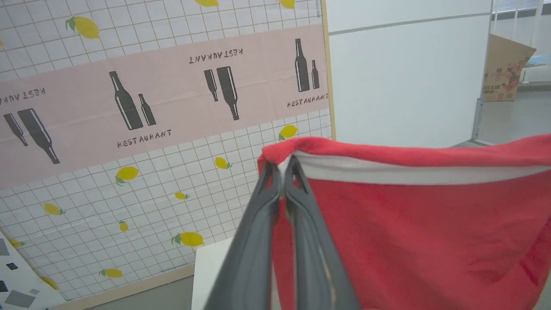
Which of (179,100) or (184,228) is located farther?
(184,228)

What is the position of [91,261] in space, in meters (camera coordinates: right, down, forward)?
(-0.719, 0.453, 0.792)

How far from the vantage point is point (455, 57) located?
1173 mm

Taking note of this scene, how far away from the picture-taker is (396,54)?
1.06 metres

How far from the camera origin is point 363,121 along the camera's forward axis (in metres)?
1.14

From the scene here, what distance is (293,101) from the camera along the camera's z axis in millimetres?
798

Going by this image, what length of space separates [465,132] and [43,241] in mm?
2332

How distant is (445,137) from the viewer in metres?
1.38

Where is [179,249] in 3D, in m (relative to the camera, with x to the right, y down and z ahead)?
(-0.402, 0.435, 0.878)

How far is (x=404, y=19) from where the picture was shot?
997 millimetres

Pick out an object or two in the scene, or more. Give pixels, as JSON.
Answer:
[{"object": "red shorts", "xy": [409, 223]}]

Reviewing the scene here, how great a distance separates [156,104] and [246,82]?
304mm

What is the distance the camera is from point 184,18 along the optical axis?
617 millimetres

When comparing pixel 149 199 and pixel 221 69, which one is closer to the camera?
pixel 221 69

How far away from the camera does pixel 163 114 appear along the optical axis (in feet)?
2.26

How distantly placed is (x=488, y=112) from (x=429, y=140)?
1528mm

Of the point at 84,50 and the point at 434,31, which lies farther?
the point at 434,31

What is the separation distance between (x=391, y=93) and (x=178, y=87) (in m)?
1.06
